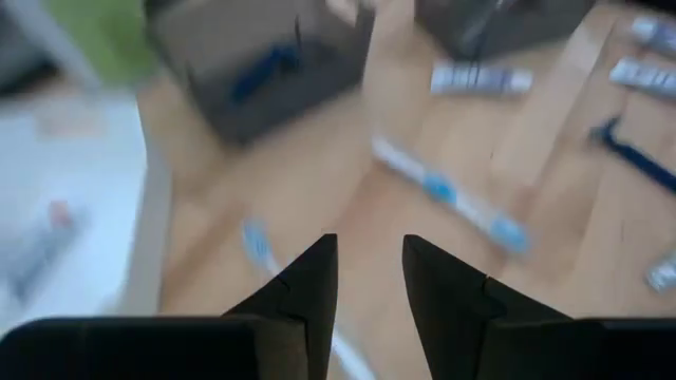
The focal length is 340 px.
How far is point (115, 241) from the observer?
285mm

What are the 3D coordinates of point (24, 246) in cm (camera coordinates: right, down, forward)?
(-25.4, 4.3, 27.2)

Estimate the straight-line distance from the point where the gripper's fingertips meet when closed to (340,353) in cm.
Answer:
16.0

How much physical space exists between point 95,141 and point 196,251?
13.3 centimetres

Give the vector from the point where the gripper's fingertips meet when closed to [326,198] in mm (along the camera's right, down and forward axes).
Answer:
(-23, -14, 200)

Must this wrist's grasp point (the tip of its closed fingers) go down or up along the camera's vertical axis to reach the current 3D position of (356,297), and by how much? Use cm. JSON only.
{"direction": "down", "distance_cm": 6.2}

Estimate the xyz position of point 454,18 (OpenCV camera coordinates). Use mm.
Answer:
(123, -188, 366)

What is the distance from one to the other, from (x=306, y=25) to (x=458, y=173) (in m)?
0.27

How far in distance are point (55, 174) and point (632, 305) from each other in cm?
50.4

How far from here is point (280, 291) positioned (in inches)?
2.73

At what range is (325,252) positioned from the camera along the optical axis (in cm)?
9.1

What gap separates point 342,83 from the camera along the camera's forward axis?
35.7 centimetres

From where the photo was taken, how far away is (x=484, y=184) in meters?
0.32

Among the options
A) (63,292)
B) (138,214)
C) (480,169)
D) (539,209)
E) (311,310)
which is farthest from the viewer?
(480,169)

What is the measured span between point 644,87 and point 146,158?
507 mm

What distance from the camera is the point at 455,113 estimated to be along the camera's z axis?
36.1 centimetres

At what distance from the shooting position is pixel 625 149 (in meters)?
0.33

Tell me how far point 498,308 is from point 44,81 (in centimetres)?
51.7

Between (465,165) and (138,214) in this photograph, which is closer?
(138,214)

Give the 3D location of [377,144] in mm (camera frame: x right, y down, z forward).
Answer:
(36, -48, 336)

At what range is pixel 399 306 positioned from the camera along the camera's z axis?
0.26m

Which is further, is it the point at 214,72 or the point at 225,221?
the point at 214,72

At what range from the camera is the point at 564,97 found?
14.61 inches

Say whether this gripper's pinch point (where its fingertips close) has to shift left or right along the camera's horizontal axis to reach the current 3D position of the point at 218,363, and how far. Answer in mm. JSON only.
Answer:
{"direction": "left", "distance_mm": 23}

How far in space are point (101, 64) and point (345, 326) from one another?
1.159 ft

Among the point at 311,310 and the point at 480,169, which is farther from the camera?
the point at 480,169

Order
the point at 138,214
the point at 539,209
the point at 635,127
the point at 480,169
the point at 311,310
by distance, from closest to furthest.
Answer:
1. the point at 311,310
2. the point at 138,214
3. the point at 539,209
4. the point at 480,169
5. the point at 635,127
